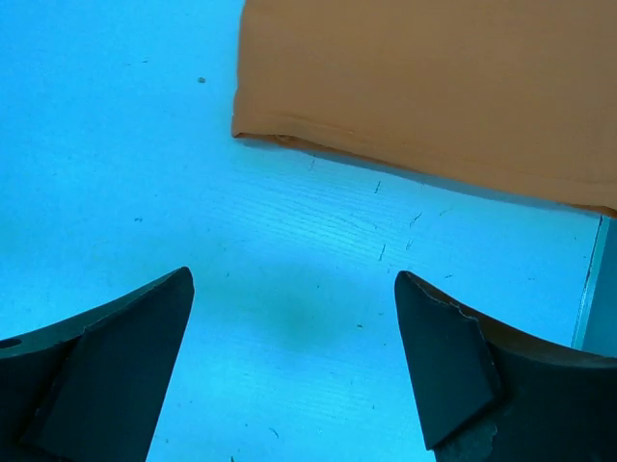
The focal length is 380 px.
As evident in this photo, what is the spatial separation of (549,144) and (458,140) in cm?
8.2

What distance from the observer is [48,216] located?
0.342 meters

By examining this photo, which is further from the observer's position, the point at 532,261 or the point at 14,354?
the point at 532,261

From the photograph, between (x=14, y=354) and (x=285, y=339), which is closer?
(x=14, y=354)

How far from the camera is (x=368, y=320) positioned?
33.9cm

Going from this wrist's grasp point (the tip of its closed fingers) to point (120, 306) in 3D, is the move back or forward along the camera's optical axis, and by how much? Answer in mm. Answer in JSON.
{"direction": "back", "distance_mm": 48}

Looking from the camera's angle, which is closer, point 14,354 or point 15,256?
point 14,354

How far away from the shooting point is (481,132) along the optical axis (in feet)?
1.081

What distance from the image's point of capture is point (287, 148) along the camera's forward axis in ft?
1.128

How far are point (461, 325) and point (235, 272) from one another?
0.885ft

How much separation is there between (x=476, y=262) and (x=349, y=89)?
191 millimetres

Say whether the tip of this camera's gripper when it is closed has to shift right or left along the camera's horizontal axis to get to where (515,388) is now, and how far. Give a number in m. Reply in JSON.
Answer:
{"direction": "right", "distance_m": 0.043}

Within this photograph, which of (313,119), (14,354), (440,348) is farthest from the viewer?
(313,119)

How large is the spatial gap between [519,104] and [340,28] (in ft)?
0.562

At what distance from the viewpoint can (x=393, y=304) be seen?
340 millimetres

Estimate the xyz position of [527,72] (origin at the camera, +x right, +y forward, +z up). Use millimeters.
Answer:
(195, 332, 146)

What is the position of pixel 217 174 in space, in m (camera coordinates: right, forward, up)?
(-0.083, 0.343, 0.057)

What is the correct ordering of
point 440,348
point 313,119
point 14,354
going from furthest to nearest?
1. point 313,119
2. point 440,348
3. point 14,354

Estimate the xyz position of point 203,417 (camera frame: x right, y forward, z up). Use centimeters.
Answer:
(-9.4, 33.7, -16.2)

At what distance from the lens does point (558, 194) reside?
333 millimetres

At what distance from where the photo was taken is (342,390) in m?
0.337

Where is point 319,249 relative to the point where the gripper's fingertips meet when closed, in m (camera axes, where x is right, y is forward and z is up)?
(0.016, 0.192, 0.005)

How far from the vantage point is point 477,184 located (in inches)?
13.13

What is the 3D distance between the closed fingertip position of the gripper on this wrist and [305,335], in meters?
0.203

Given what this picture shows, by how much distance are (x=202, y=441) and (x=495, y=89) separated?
0.408 meters

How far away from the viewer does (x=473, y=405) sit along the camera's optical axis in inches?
3.21

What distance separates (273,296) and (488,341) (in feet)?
0.886
